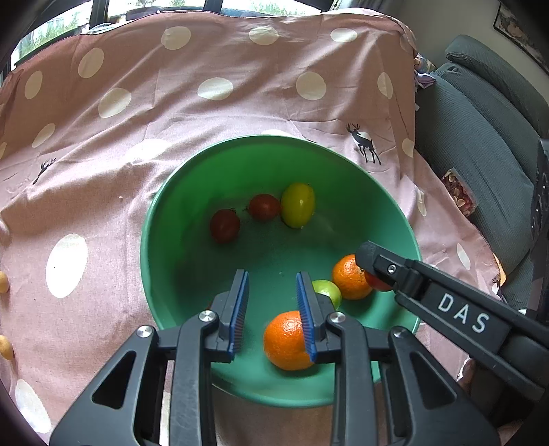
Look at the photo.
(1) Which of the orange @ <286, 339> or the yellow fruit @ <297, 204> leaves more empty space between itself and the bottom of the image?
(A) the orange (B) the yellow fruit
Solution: B
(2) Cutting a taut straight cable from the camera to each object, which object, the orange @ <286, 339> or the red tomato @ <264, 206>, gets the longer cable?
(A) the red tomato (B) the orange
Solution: A
